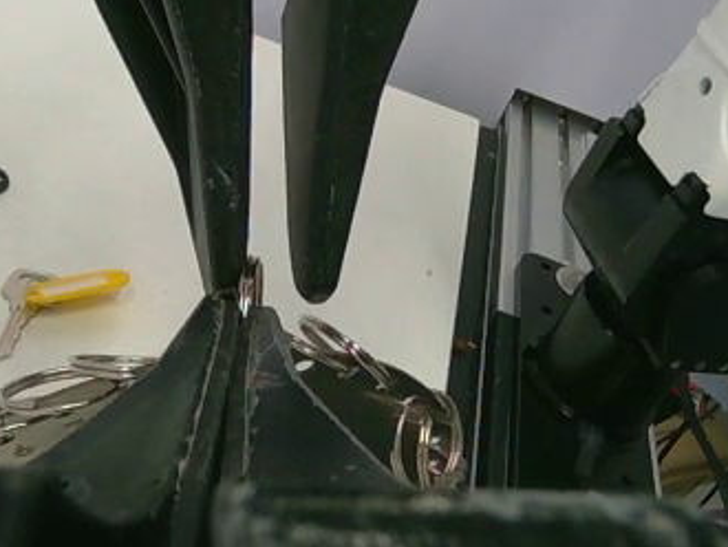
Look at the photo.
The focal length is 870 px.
How far is the surface at (687,475) away from the surface at (118,60)?
Answer: 409 millimeters.
How far is the surface at (546,140) away from the surface at (649,215)?
Answer: 317 millimeters.
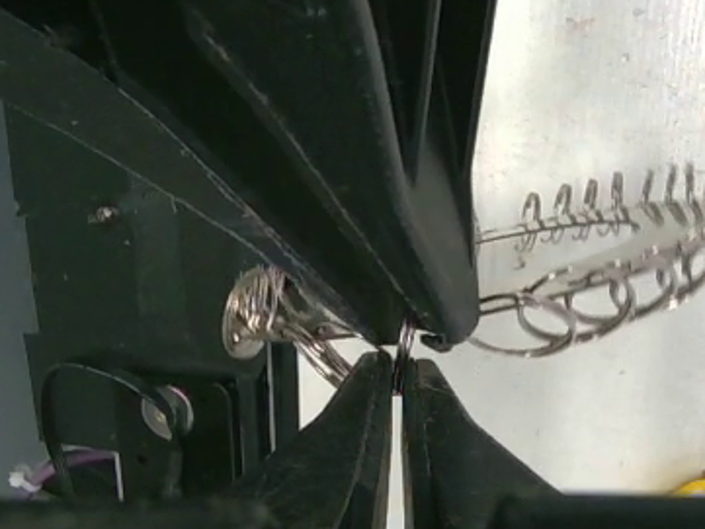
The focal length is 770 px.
How far is the surface at (45,410) away from the surface at (28,38)?
Answer: 395 millimeters.
How far is the surface at (575,512) away from the surface at (135,203)?
Answer: 380 millimeters.
